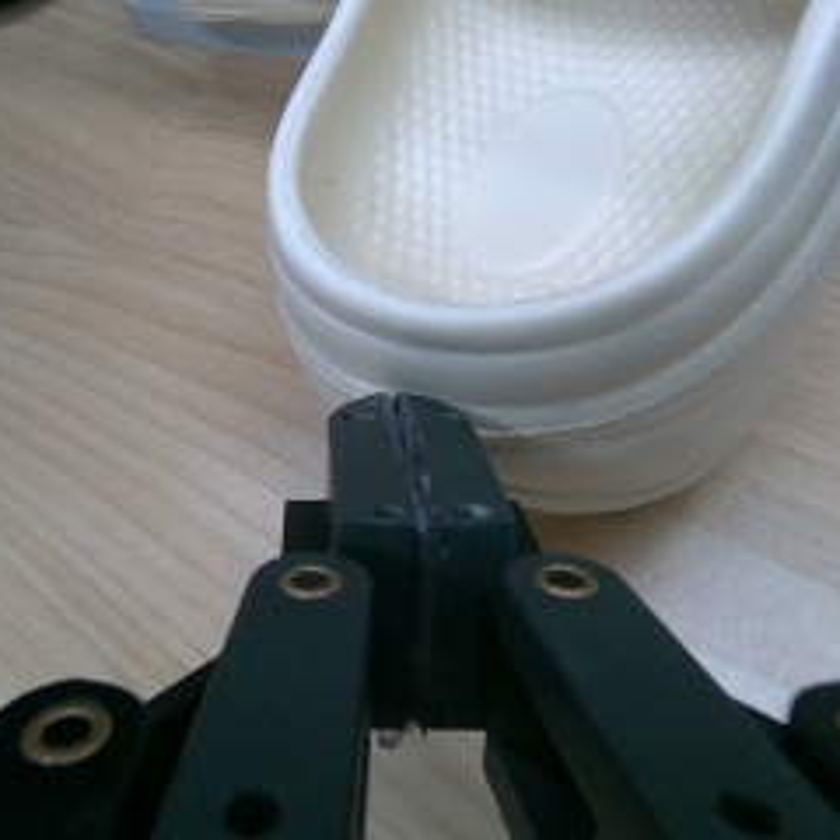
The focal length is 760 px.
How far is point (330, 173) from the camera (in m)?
0.119
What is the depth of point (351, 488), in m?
0.083
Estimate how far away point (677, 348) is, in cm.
8.9
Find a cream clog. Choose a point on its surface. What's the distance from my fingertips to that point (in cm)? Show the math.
Where the fingertips would meet: at (390, 463), depth ≈ 11.2 cm
Cream clog: at (568, 211), depth ≈ 11.2 cm
Ahead = object depth − fingertip depth = 11.2 − 11.2 = 0.0 cm
Right of the fingertips ≈ 2.6 cm
Down from the fingertips ≈ -3.7 cm
Total distance = √(ahead² + right² + down²) = √(0.0² + 2.6² + (-3.7)²) = 4.5 cm
